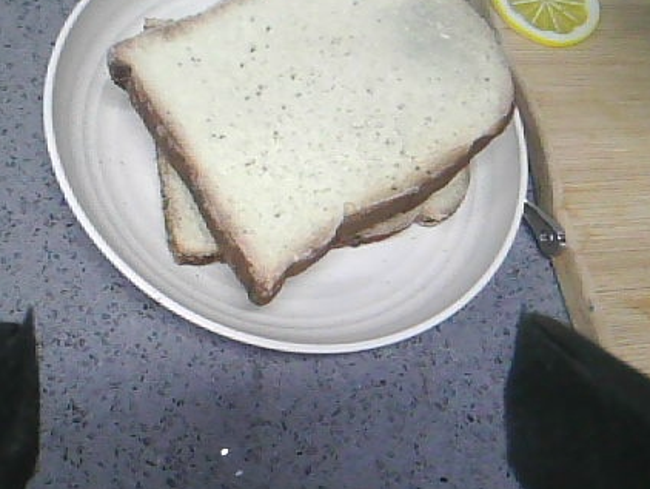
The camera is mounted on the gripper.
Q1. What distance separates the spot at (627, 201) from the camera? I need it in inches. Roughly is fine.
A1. Approx. 14 in.

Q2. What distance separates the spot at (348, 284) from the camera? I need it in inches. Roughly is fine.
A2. Approx. 12 in.

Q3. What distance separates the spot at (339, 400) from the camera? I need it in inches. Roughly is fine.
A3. Approx. 11 in.

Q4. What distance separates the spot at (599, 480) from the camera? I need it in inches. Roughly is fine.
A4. Approx. 3 in.

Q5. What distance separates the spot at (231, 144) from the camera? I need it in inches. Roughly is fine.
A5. Approx. 11 in.

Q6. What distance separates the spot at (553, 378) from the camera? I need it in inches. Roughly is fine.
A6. Approx. 4 in.

